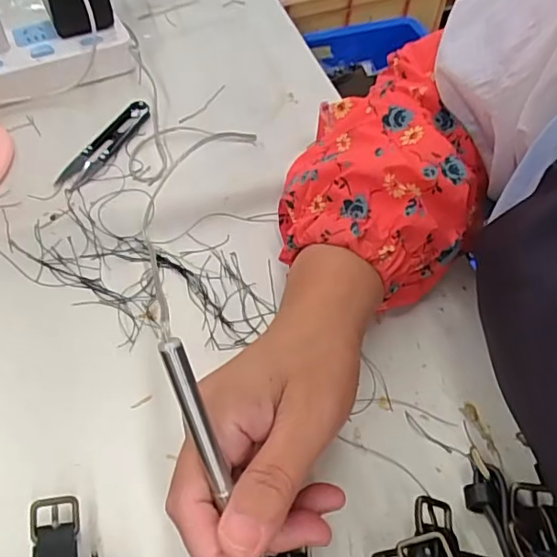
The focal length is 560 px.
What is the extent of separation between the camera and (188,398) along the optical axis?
0.204 m

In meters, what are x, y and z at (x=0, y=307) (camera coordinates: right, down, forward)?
(-0.170, 0.018, 0.332)

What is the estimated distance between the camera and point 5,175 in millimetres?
393

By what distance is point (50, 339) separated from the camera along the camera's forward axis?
328mm

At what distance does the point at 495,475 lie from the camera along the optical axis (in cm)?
27.5

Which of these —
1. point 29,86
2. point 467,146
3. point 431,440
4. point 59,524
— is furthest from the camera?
point 29,86

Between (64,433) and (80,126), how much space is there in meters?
0.255

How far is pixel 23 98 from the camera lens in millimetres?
431

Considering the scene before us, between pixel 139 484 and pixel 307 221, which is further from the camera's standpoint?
pixel 307 221

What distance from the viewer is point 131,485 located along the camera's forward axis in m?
0.282

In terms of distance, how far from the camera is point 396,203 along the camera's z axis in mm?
301

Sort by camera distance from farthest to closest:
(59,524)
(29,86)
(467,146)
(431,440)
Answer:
1. (29,86)
2. (467,146)
3. (431,440)
4. (59,524)

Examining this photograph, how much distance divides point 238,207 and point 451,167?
144mm

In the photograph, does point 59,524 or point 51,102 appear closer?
point 59,524

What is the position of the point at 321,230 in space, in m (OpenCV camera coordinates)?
(0.023, -0.025, 0.298)

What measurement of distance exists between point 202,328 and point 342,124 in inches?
6.11

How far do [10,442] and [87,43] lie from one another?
31.0 centimetres

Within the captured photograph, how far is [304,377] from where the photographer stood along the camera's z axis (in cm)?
23.3

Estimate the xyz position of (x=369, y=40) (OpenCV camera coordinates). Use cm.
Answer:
(17.3, -45.6, 108.5)

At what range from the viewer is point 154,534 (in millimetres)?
270

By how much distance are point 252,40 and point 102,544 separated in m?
0.417

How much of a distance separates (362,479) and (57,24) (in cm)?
40.5

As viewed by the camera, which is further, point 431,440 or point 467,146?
point 467,146
